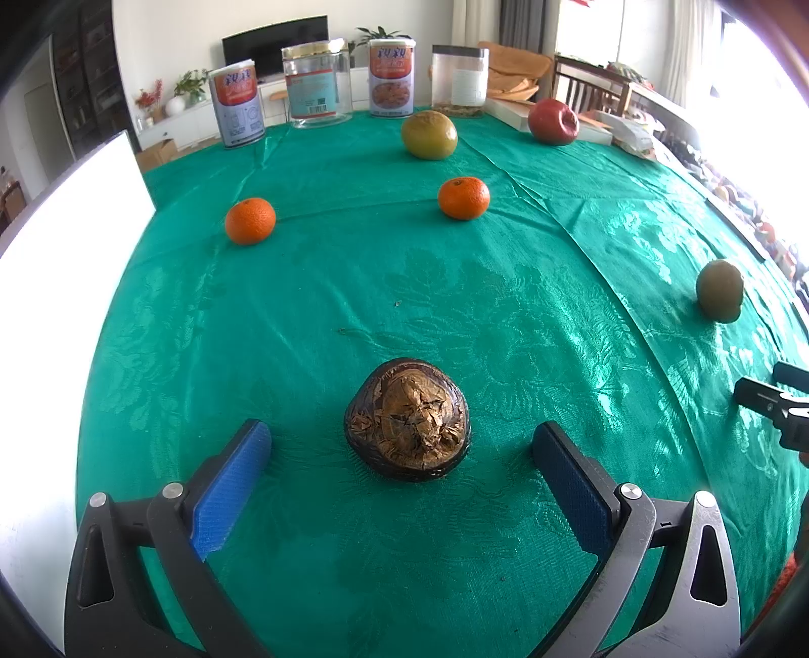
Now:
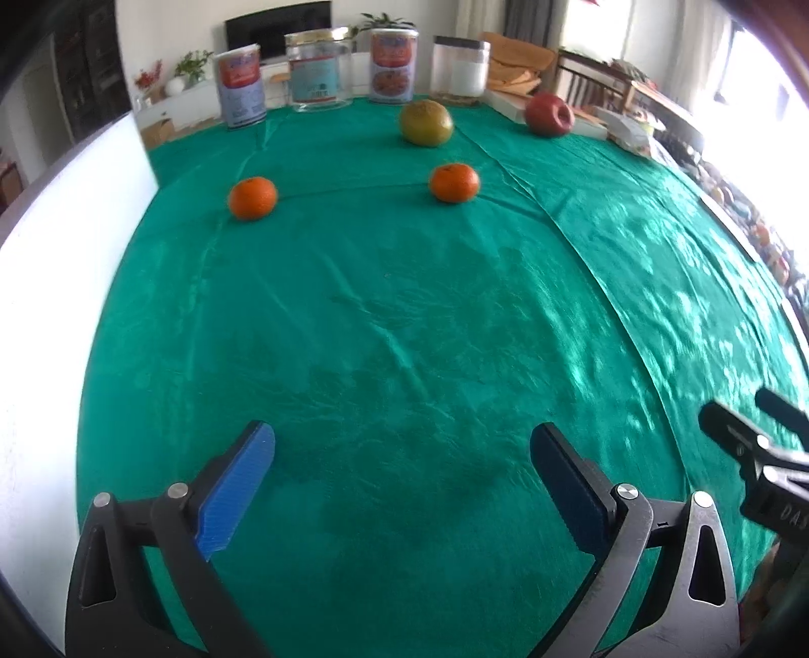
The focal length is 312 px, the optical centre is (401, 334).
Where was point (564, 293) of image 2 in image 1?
[585, 313]
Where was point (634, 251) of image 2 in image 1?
[651, 261]
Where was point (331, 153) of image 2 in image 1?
[333, 170]
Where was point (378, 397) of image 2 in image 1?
hidden
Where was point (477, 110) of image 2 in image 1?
[480, 120]
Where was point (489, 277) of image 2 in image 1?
[507, 300]
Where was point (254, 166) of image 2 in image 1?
[253, 186]
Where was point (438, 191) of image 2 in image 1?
[448, 207]
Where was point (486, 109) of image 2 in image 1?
[489, 118]
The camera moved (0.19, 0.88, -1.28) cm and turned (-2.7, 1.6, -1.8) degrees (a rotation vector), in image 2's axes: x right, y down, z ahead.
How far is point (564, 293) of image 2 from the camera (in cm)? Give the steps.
In image 1: (585, 313)
Lens distortion: too large to triangulate
Estimated depth ≈ 16.5 cm
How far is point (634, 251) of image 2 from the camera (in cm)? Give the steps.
In image 1: (651, 261)
Lens distortion: too large to triangulate
Estimated depth ≈ 19.9 cm
